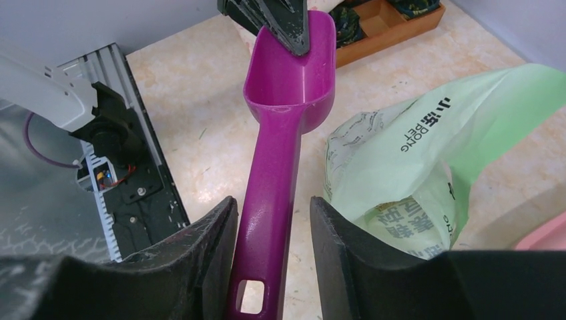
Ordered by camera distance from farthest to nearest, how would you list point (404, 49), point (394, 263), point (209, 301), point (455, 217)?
point (404, 49), point (455, 217), point (209, 301), point (394, 263)

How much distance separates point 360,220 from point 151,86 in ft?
1.751

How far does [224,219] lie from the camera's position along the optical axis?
118 millimetres

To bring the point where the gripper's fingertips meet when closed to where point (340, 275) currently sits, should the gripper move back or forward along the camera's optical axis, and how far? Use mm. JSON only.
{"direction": "back", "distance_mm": 67}

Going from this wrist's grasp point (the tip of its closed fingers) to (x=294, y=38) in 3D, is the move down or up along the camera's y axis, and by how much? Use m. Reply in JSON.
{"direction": "up", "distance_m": 0.114}

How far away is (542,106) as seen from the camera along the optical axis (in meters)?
0.208

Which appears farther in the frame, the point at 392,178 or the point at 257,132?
the point at 257,132

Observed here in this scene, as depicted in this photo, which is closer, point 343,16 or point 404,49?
point 343,16

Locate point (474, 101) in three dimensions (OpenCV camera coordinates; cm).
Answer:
(16.8, -5.3, 25.2)

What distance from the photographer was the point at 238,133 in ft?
1.798

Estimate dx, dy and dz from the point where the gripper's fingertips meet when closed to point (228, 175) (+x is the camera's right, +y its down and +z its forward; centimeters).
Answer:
(-9.3, 0.4, 36.4)

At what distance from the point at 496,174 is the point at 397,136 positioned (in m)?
0.306

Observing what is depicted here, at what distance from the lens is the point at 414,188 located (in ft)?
0.844

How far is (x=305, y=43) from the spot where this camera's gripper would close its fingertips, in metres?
0.134

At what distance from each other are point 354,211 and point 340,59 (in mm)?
393

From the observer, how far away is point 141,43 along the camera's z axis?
27.99 inches

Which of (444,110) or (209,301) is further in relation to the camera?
(444,110)

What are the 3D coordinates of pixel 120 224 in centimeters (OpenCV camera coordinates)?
(-27.5, 10.5, 48.4)

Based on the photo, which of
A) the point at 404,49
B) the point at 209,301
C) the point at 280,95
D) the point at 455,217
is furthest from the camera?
the point at 404,49

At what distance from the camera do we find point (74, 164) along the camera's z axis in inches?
20.99

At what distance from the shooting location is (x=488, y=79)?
251mm

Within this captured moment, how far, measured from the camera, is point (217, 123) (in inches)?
22.08

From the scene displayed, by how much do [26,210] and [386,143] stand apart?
0.615m

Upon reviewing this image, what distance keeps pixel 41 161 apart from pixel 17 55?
1.034 feet

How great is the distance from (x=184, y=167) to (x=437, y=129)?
41.7cm

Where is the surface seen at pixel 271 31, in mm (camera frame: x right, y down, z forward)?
(-9, -101, 221)

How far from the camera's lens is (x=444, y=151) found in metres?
0.247
